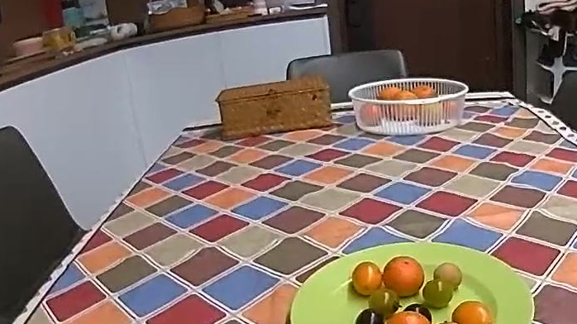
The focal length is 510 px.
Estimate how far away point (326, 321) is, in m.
0.454
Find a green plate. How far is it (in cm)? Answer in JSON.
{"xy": [326, 307], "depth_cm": 47.1}
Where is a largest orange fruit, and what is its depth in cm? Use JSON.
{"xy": [404, 274], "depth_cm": 47.8}
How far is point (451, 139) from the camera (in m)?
0.963
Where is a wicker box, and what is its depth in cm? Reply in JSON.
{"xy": [298, 102], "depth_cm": 110.6}
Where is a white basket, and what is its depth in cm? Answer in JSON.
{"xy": [422, 113], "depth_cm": 98.6}
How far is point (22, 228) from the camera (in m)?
1.005
